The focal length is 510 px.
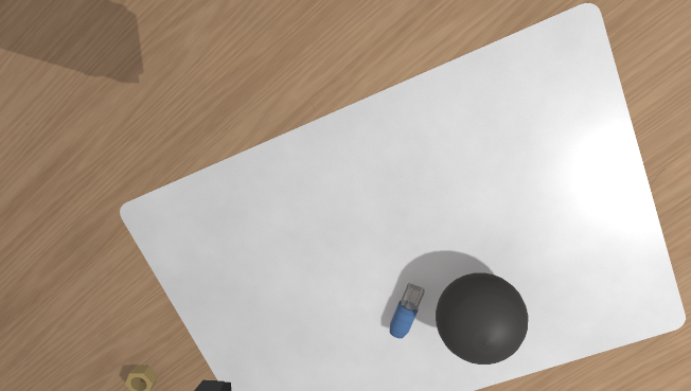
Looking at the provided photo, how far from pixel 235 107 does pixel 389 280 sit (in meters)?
0.155

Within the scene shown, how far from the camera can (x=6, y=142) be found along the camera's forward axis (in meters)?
0.354

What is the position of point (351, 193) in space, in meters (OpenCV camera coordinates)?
(0.004, -0.001, 0.341)

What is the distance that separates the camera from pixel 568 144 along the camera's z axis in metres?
0.318

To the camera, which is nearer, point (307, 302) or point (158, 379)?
point (307, 302)

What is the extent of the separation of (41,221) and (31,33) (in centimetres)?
12.8

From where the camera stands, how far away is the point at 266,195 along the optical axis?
13.65 inches

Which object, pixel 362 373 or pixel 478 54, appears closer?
pixel 478 54

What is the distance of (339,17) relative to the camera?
310 mm

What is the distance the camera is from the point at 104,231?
0.367 meters

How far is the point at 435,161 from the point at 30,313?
0.324 metres

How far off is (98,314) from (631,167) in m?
0.386

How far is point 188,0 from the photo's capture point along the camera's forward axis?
31.5 cm

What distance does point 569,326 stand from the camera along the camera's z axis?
0.354m

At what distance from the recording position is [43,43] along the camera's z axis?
331mm

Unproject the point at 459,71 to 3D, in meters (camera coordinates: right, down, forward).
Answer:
(0.069, -0.075, 0.312)
